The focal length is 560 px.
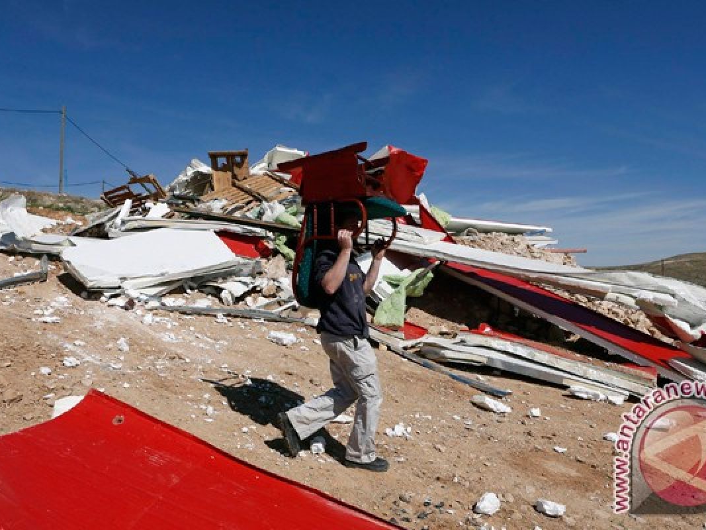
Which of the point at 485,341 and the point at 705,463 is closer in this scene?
the point at 705,463

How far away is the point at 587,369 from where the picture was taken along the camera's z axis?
18.3 feet

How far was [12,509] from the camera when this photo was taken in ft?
7.38

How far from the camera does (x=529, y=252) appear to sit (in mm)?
9715

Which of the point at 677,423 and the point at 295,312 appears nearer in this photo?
the point at 677,423

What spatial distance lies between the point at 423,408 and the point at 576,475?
1.24 metres

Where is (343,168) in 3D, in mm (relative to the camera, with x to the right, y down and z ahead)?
(-51, -533, 3106)

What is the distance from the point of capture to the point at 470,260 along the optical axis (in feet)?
22.6

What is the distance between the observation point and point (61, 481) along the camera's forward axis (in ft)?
8.15

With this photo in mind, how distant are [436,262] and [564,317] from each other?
1741 millimetres

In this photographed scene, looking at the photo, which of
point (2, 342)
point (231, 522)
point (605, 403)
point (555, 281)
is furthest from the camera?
point (555, 281)

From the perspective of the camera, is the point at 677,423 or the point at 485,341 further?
the point at 485,341

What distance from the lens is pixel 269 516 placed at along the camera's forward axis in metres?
2.36

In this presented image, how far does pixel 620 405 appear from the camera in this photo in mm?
5242

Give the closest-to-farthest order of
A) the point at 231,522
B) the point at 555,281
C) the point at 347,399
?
the point at 231,522 → the point at 347,399 → the point at 555,281

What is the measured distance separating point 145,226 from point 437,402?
4.95 metres

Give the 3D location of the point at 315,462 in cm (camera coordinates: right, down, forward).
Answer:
(-21, 112, 321)

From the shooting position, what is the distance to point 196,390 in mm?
3945

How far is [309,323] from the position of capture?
6048 mm

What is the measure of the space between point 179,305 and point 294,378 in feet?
6.70

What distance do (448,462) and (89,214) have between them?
9395 mm

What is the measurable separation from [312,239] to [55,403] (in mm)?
1836

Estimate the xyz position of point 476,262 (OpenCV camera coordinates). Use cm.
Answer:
(152, -3, 683)
